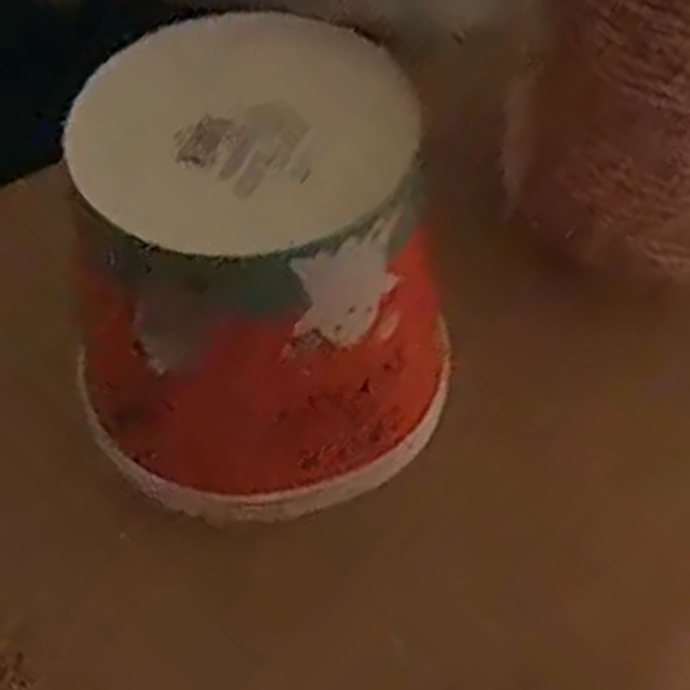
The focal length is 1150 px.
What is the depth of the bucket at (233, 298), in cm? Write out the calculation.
Edges: (255, 11), (255, 521)
Real size ≈ 20.4 cm
Apparent size = 521 - 11 = 510 px
Distance from the camera = focal length · real size / apparent size = 1150 · 20.4 / 510 = 46.0 cm
